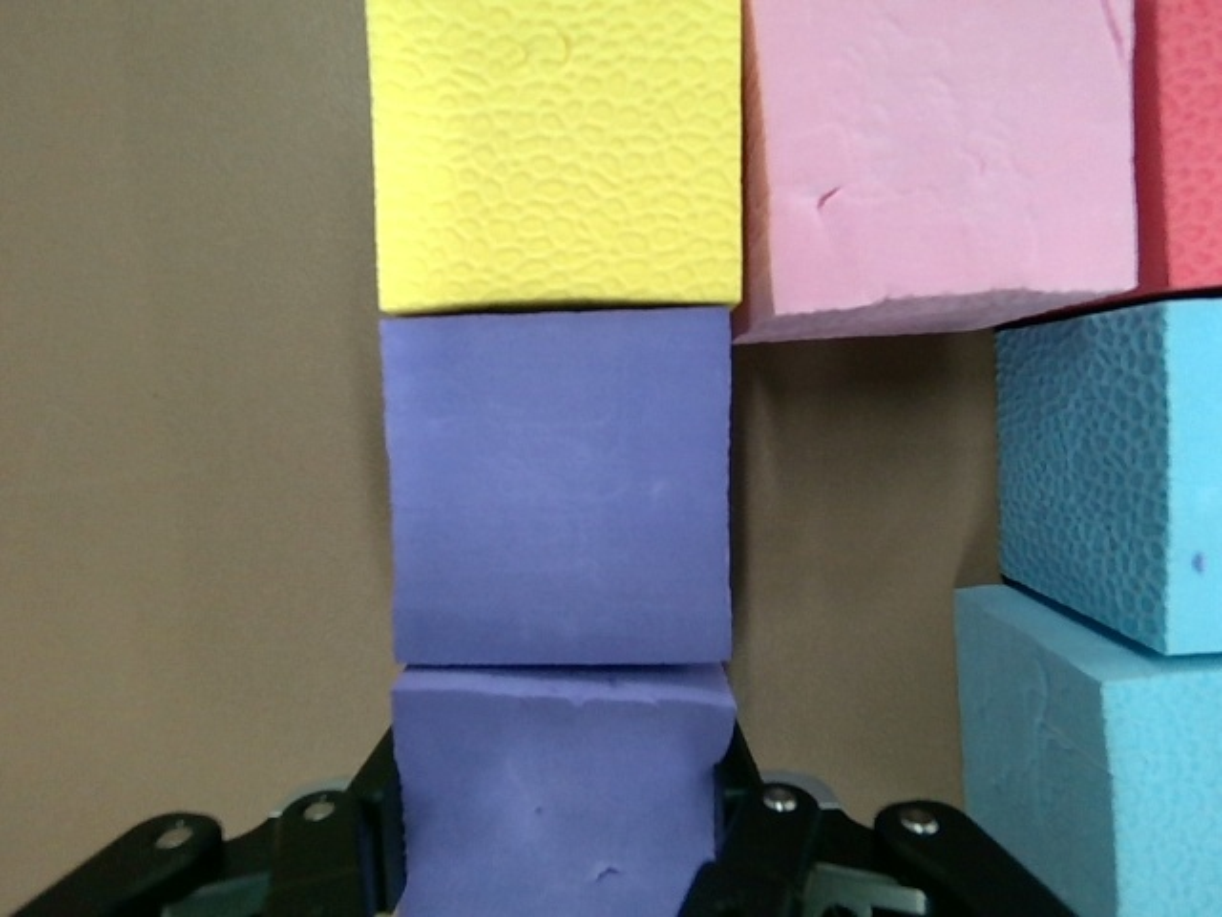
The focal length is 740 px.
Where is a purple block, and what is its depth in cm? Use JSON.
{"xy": [564, 765], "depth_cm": 12.5}
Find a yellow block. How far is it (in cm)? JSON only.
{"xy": [556, 155], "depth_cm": 11.8}
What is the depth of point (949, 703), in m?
0.189
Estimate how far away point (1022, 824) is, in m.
0.161
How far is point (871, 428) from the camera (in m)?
0.183
